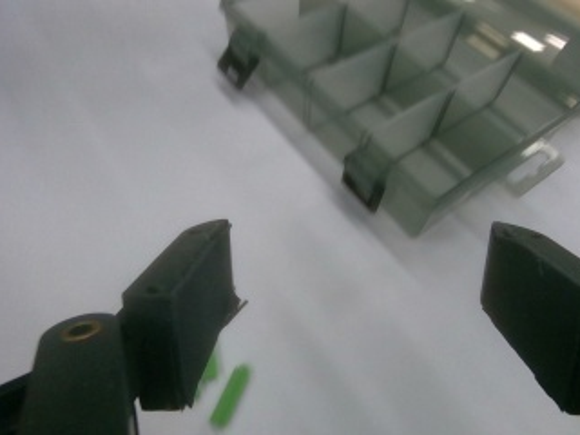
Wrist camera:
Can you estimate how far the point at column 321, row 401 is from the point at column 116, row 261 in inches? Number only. 4.7
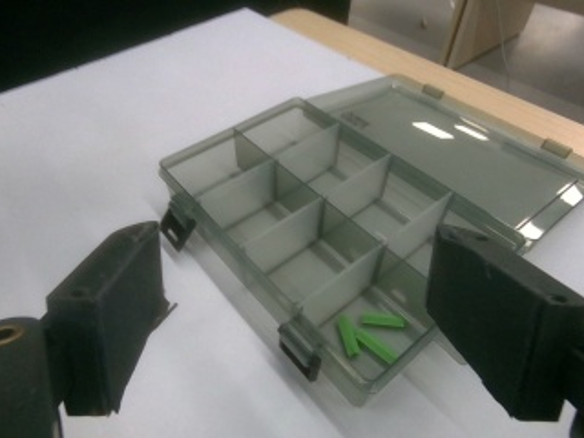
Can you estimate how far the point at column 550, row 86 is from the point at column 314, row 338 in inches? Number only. 72.1
